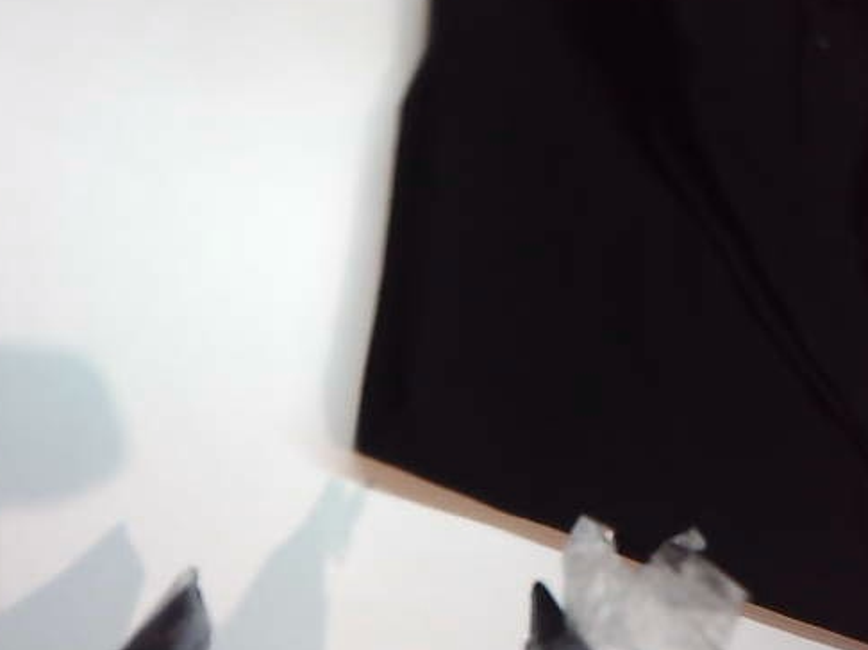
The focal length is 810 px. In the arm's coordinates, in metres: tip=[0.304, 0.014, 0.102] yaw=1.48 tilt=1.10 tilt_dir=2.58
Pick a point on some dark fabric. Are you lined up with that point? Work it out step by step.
Dark fabric: at (674, 300)
Where the gripper would land if lowered straight down: (117, 621)
Error right in the picture ≈ 0.184 m
Error up in the picture ≈ 0.115 m
Picture right, in the arm's axes = (cos(yaw), sin(yaw)) = (cos(1.48), sin(1.48)) = (0.091, 0.996)
Picture up, in the arm's axes = (-sin(yaw), cos(yaw)) = (-0.996, 0.091)
Move = error right × picture right + error up × picture up = 0.184 × (0.091, 0.996) + 0.115 × (-0.996, 0.091) = (-0.098, 0.194) m
Goal = tip + move = (0.304, 0.014) + (-0.098, 0.194) = (0.206, 0.208) m
Distance to move = √((-0.098)² + 0.194²) = 0.217 m
Lined up (within 0.02 m)? 0.217 ≥ 0.02, so no
